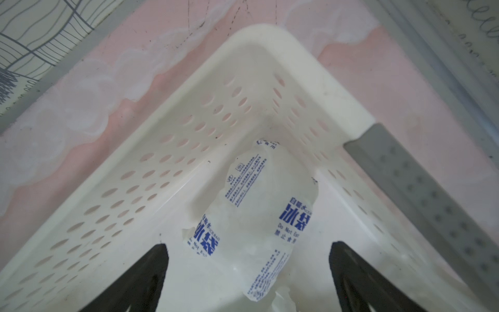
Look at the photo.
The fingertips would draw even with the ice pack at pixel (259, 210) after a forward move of 2.5 centimeters.
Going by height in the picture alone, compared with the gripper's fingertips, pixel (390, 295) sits lower.
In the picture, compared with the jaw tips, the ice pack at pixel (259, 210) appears higher.
